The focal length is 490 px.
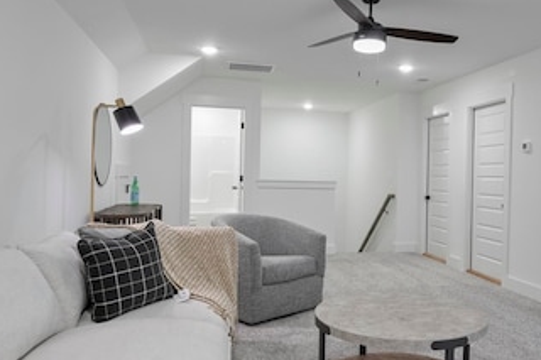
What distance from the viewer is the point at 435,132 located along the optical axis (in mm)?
6721

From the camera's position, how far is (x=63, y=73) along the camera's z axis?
361 cm

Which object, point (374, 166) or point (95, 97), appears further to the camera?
point (374, 166)

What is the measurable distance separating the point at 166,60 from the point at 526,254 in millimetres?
4276

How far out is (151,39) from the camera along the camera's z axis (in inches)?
197

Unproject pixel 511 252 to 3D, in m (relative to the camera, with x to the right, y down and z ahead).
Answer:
(2.48, 0.75, 4.69)

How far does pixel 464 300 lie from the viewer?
4282 mm

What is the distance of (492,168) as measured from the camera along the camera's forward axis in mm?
5181

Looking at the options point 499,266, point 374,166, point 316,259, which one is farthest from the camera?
point 374,166

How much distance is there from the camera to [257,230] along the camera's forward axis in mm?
4459

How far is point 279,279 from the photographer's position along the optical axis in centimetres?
381

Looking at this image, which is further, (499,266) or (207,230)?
(499,266)

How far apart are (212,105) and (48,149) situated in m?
3.41

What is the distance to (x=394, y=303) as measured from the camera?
8.24 ft

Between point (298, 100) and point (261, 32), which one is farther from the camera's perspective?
point (298, 100)

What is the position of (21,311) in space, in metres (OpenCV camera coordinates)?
(-0.83, 0.45, 1.87)

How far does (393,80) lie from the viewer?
20.3ft

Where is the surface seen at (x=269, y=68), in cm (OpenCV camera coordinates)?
(3, -130, 582)

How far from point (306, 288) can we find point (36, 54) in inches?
96.7

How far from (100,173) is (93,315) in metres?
2.39

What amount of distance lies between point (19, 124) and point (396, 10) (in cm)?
260

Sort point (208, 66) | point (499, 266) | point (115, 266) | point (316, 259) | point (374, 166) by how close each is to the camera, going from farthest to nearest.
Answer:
point (374, 166) > point (208, 66) > point (499, 266) > point (316, 259) > point (115, 266)

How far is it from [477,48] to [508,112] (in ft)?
2.62
